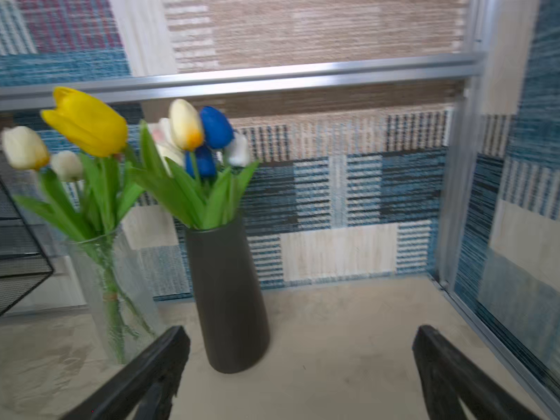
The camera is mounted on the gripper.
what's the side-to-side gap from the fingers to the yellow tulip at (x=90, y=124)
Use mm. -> Left: 245 millimeters.
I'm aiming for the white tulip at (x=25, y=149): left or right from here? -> Left.
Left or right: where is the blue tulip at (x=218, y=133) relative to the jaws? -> Left.
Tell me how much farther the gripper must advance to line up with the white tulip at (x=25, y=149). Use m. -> 0.203 meters.
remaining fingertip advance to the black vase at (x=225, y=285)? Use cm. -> 16.5 centimeters.
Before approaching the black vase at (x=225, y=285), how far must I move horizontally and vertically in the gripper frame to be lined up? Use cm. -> Left: 9.1 centimeters, down: 12.9 centimeters.
